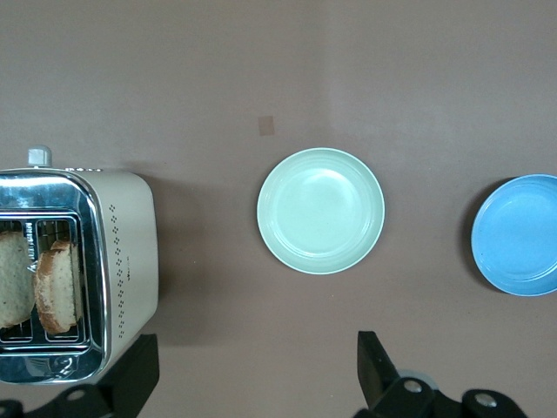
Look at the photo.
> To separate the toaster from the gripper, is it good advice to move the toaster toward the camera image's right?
no
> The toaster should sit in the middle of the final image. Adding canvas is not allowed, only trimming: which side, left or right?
right
